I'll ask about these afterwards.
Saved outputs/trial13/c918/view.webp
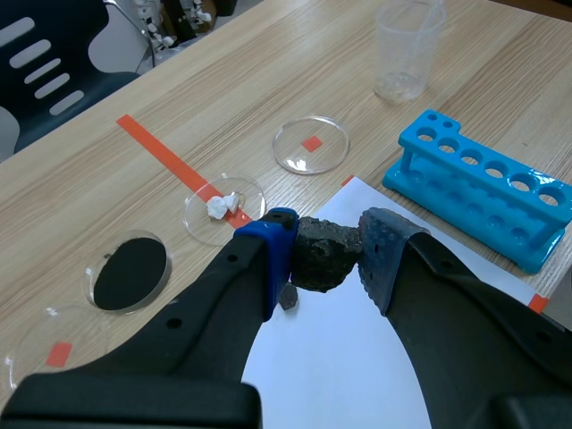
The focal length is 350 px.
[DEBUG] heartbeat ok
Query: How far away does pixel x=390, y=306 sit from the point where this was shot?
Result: Roughly 4.9 in.
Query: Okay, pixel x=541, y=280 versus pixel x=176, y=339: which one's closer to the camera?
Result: Pixel x=176, y=339.
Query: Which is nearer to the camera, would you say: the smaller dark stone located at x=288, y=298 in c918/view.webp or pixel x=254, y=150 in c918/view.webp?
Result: The smaller dark stone located at x=288, y=298 in c918/view.webp.
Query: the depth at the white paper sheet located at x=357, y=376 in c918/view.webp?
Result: Roughly 11.2 in.
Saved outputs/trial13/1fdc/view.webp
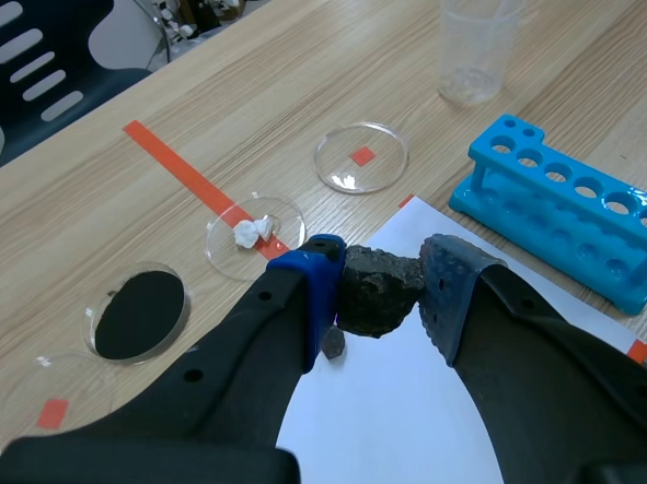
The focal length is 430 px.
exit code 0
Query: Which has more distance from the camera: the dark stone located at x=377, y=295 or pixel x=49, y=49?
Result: Pixel x=49, y=49.
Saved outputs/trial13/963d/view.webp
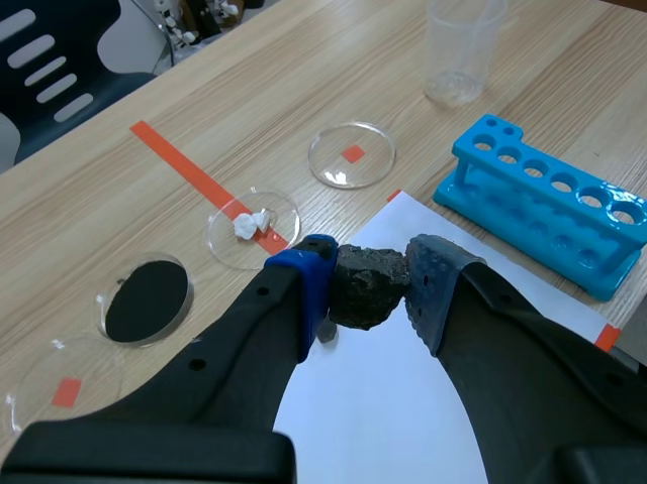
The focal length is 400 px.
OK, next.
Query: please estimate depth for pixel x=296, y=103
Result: Roughly 18.7 in.
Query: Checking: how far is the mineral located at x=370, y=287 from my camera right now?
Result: Roughly 4.6 in.
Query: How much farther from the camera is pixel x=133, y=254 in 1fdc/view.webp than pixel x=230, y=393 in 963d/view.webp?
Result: 12.8 in.
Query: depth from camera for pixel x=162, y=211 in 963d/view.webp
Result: Roughly 16.2 in.
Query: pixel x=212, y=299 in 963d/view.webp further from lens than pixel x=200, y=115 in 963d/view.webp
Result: No.
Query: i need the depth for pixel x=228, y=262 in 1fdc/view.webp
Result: Roughly 14.9 in.
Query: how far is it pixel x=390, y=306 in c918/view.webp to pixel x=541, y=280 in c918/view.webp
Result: Roughly 10.2 in.
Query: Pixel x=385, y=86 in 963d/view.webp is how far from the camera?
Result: Roughly 18.7 in.
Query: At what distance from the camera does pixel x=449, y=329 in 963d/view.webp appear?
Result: Roughly 4.4 in.
